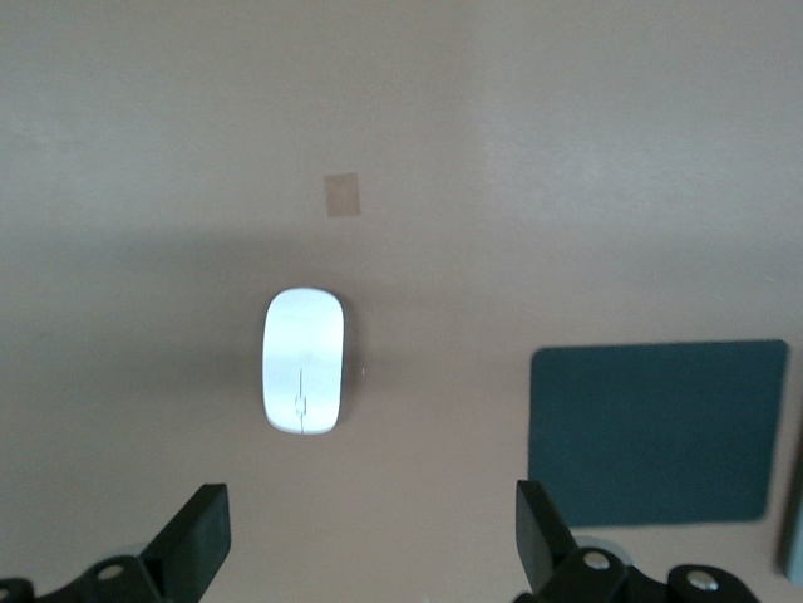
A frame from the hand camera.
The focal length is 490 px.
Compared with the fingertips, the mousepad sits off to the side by 213 mm to the right.
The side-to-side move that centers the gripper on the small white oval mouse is 68 mm to the left.
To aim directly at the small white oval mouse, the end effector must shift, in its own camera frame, up.
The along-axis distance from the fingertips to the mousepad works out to 232 mm.
